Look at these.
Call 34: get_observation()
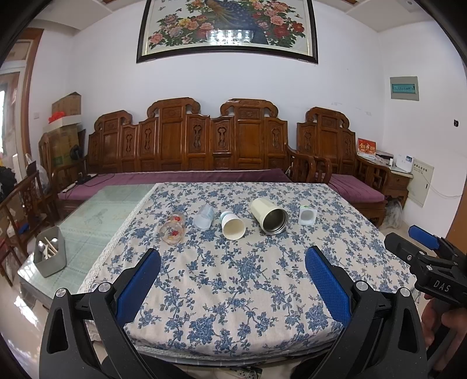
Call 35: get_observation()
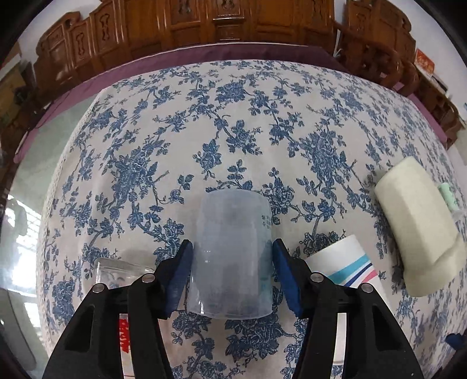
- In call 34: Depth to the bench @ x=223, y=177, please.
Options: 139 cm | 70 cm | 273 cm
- 139 cm
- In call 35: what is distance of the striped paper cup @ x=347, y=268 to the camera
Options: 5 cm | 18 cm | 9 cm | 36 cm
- 9 cm
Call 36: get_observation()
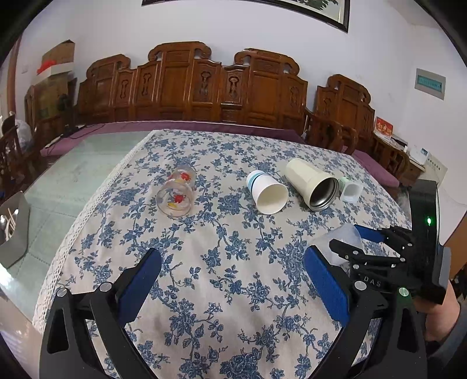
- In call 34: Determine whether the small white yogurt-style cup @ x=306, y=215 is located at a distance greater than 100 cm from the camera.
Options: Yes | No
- No
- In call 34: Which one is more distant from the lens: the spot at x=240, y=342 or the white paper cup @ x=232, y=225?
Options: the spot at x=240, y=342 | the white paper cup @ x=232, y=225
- the white paper cup @ x=232, y=225
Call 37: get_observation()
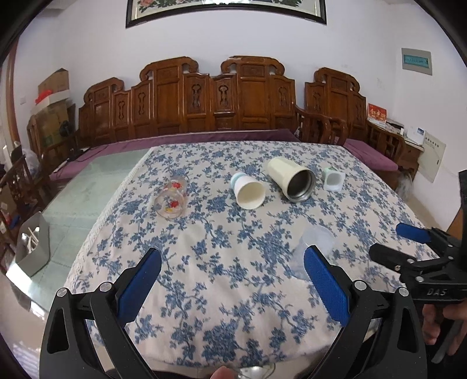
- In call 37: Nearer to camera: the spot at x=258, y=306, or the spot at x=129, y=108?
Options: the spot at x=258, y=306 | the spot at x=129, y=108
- the spot at x=258, y=306
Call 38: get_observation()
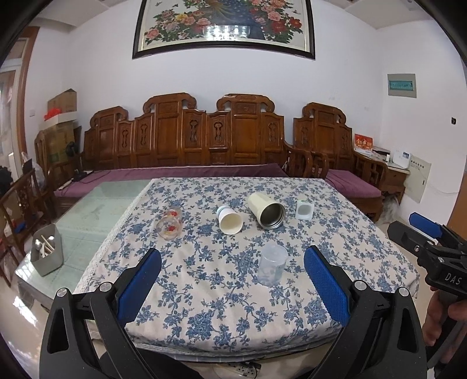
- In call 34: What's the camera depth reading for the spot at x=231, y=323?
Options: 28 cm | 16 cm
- 28 cm
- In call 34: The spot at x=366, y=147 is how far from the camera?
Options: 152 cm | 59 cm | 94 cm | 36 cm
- 152 cm
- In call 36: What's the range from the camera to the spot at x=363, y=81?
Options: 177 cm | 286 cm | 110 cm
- 110 cm
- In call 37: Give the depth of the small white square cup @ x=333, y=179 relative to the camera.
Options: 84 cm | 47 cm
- 47 cm
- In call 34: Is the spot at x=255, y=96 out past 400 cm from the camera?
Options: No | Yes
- No
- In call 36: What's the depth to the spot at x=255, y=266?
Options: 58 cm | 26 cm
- 26 cm
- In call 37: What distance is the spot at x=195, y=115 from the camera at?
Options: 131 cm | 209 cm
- 131 cm
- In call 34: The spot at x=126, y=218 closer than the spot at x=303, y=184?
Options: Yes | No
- Yes
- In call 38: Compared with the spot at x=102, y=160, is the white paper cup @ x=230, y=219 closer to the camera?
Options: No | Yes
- Yes
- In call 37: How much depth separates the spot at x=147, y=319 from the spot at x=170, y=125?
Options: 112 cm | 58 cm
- 112 cm
